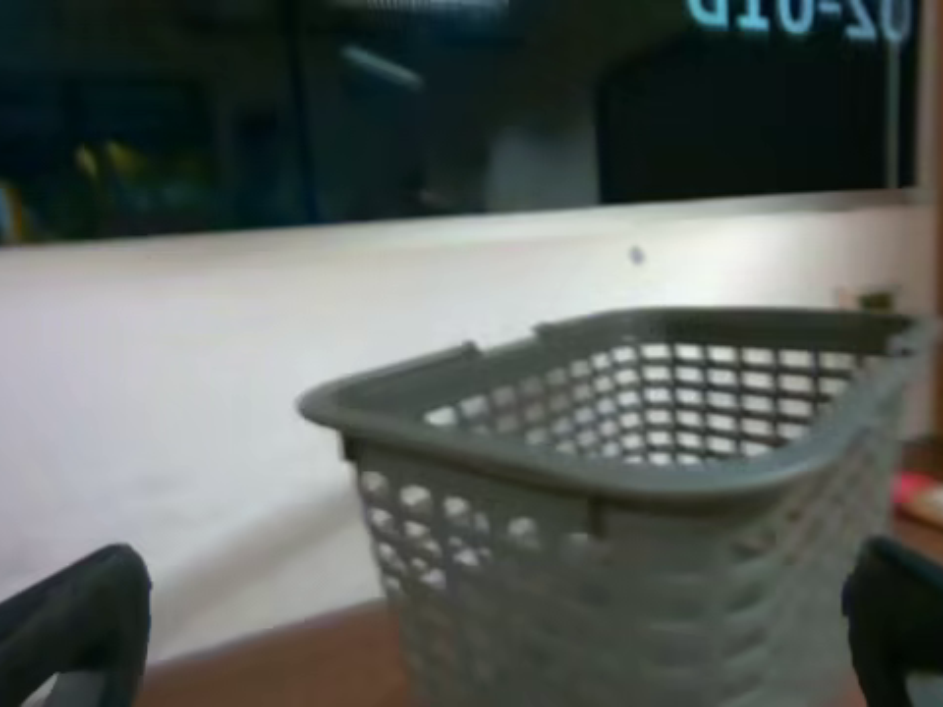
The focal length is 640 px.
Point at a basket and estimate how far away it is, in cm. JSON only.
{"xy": [627, 468], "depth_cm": 24.3}
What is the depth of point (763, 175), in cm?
83.4
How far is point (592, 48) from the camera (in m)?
0.708
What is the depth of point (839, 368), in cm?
56.3
